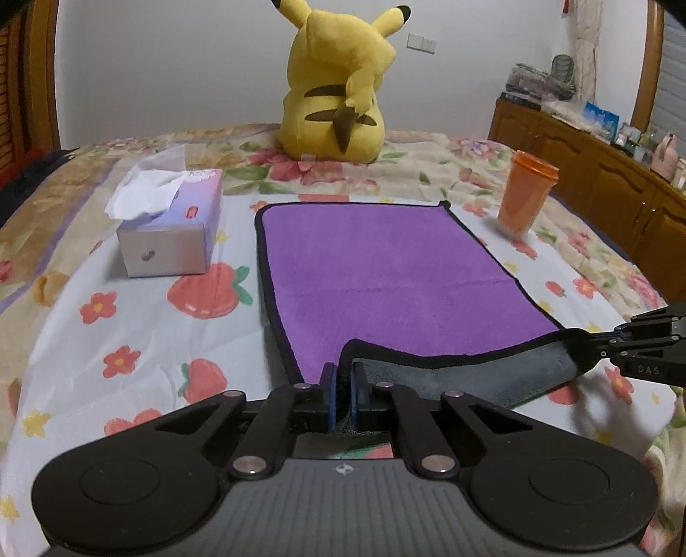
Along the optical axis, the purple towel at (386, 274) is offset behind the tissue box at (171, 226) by 7 cm.
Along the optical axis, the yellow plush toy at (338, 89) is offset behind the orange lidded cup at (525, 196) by 14 cm.
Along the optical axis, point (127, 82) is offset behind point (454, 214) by 55 cm.
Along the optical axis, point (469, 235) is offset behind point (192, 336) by 20 cm.
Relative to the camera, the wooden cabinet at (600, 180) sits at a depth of 104 cm.
